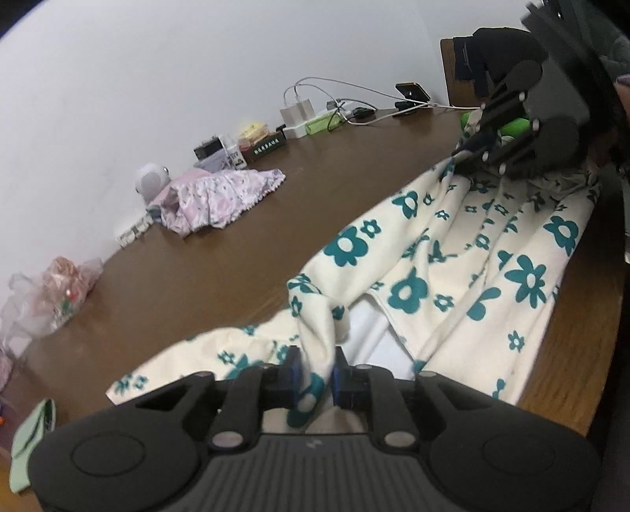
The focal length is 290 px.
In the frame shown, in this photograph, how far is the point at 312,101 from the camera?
0.73m

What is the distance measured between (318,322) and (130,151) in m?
0.73

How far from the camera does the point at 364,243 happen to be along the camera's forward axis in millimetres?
209

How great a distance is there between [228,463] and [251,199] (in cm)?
43.6

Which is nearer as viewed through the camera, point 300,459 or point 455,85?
point 300,459

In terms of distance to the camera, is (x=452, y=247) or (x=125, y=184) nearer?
(x=452, y=247)

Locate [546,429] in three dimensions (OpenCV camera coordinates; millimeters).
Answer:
(58, 37, 51)

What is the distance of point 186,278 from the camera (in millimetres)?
358

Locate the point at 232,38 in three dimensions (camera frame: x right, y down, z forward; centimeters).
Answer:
(-22.1, -63.5, 54.8)

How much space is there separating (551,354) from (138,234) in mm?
813

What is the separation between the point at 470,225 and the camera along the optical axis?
219mm

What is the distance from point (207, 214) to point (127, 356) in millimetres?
240

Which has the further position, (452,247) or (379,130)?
(379,130)

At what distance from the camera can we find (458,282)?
0.18m

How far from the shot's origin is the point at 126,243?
25.37 inches

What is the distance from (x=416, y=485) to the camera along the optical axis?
44mm

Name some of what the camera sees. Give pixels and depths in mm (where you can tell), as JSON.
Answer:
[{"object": "brown table", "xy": [221, 252], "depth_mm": 371}, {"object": "phone", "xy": [412, 93], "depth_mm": 544}, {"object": "folded pink floral garment", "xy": [221, 197], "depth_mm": 437}, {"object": "green cloth", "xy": [32, 441]}, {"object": "plastic bag", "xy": [51, 295]}]

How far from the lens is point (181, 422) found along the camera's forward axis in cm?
6.3
